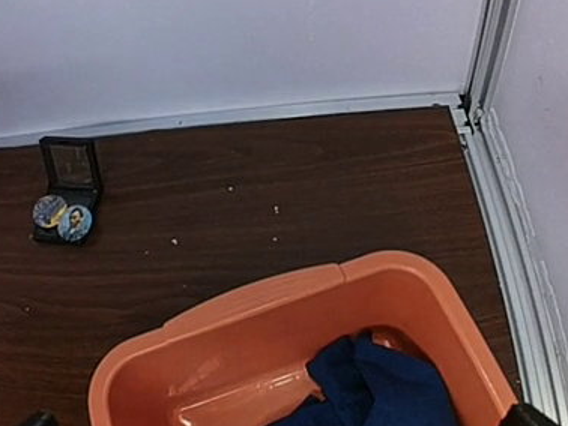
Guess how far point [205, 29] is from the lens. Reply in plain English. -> Close to 541 mm.
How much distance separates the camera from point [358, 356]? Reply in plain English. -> Its depth is about 407 mm.
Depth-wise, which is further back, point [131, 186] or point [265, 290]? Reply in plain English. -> The farther one is point [131, 186].
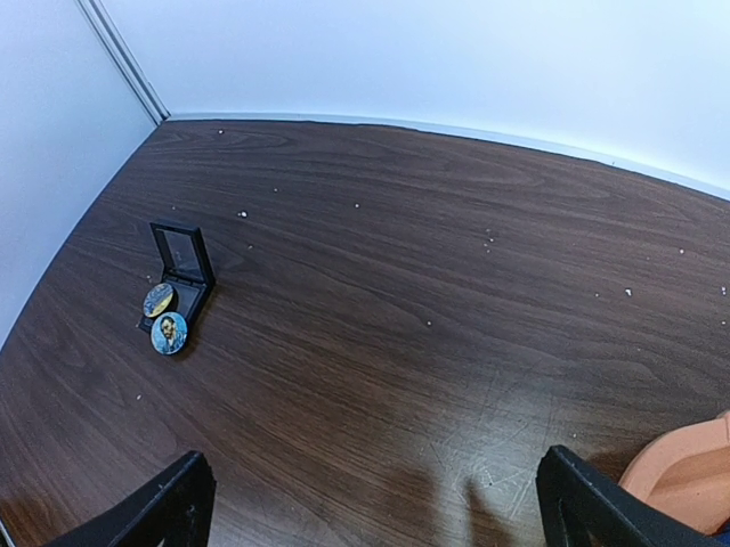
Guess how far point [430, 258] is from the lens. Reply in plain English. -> Close to 350 mm.
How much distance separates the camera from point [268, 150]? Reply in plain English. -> Its depth is about 496 mm.
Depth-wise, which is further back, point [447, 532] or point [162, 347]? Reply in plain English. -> The farther one is point [162, 347].
